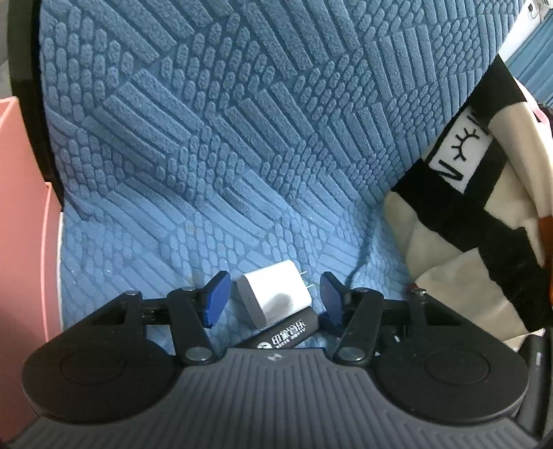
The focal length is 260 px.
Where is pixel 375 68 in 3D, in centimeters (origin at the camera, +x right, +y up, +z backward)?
(7.4, 11.2, -16.1)

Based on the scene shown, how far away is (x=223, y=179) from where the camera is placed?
213 mm

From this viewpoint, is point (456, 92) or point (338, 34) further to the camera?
point (456, 92)

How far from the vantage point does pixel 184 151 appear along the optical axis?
0.17 meters

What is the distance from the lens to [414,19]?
12.6cm

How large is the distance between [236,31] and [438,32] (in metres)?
0.16

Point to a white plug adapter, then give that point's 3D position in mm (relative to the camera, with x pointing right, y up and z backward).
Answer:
(273, 297), at (-2, -57, -180)

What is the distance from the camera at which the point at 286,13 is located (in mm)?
116

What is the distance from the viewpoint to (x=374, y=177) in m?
0.27

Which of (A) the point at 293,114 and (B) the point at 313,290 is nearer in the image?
(A) the point at 293,114

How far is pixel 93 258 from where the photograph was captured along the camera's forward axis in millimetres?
165

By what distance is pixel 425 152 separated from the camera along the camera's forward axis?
0.27 metres

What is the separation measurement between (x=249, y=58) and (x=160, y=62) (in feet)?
0.17

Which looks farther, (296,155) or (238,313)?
(296,155)

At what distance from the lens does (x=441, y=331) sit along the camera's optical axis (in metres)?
0.06

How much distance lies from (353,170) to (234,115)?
138 millimetres

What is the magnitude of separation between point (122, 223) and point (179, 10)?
16.5cm

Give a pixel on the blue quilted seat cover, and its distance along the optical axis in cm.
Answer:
(242, 155), 20.4 cm

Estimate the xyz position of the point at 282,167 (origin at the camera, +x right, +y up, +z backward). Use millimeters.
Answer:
(6, 44, -226)

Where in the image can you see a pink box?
(24, 242)
